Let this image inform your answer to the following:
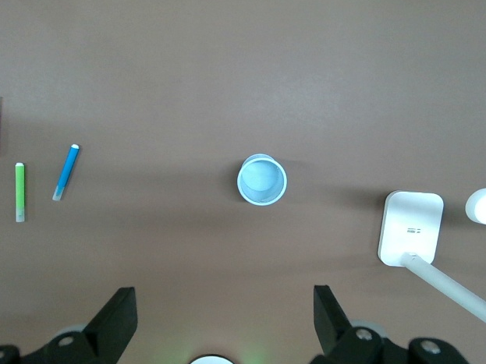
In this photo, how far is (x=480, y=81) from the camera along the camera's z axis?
0.607 m

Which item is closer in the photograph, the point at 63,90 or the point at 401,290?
the point at 63,90

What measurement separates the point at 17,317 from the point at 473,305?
935 millimetres

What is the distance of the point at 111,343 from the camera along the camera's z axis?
0.122m

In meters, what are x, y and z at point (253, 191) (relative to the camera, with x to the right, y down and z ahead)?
(0.023, 0.019, 0.633)

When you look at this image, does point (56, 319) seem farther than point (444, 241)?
Yes

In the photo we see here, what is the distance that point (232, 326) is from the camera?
2.336ft

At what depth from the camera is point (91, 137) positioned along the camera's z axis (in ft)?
2.116

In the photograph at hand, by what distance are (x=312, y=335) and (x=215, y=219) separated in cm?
36.3

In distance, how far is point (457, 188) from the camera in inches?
25.39

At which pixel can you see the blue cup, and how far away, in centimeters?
(262, 181), 64.5 centimeters

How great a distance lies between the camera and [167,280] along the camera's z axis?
0.696 metres

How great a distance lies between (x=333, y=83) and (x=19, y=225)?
757 mm

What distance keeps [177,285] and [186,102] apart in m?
0.413

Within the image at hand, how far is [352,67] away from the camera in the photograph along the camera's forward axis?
609mm

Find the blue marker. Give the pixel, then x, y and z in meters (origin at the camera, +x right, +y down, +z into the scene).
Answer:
(64, 172), at (-0.382, -0.020, 0.647)

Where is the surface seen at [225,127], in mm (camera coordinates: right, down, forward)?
(-36, -115, 635)

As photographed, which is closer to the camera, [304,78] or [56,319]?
[304,78]

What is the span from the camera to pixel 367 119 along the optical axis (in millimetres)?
626
